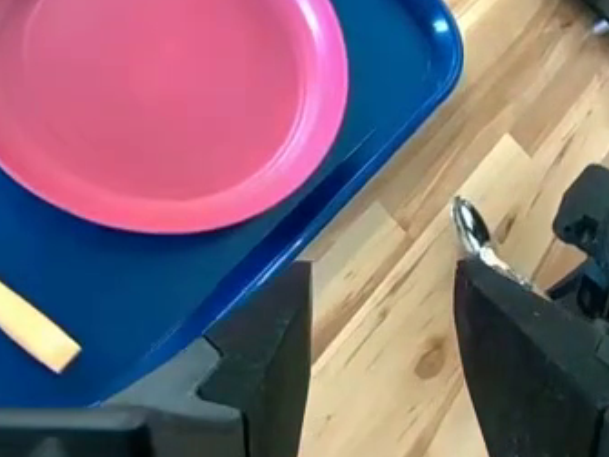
Would the tray @ (386, 71) remain out ahead of the end effector after it moves 100 cm forward? Reply YES or NO. Answer: NO
